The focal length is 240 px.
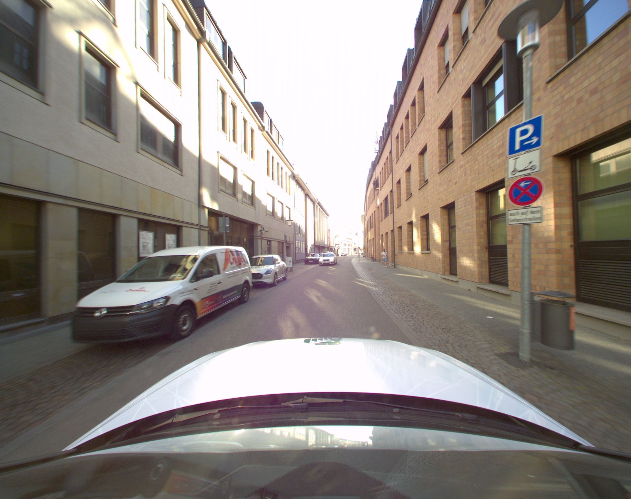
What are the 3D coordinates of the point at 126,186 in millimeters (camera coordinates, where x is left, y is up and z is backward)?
(6017, 1876, -7331)

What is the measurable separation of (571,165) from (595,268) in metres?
2.22

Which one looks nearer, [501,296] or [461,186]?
[501,296]

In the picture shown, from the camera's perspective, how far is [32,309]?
16.6 feet

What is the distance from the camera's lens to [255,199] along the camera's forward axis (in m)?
18.4

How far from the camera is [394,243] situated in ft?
68.3

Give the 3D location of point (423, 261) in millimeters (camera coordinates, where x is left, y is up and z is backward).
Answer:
(-6051, -786, -13778)

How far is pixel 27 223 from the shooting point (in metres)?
5.07

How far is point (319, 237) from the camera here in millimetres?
51685

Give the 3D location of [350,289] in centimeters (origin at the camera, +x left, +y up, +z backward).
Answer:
(-118, -157, -916)

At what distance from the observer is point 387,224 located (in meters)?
24.6

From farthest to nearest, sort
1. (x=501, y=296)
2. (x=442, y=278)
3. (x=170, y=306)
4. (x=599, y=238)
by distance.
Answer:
1. (x=442, y=278)
2. (x=501, y=296)
3. (x=599, y=238)
4. (x=170, y=306)

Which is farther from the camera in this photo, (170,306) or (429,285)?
(429,285)

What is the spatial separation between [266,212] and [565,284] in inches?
768

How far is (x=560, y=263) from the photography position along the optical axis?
17.0 feet

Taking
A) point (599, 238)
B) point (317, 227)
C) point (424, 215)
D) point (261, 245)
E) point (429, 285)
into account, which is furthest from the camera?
point (317, 227)

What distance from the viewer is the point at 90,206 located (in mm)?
6172

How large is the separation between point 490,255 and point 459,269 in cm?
163

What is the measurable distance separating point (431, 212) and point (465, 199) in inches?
137

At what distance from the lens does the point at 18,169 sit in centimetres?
480

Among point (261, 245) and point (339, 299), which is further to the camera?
point (261, 245)

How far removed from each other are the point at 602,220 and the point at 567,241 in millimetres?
723

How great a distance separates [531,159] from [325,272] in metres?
14.4
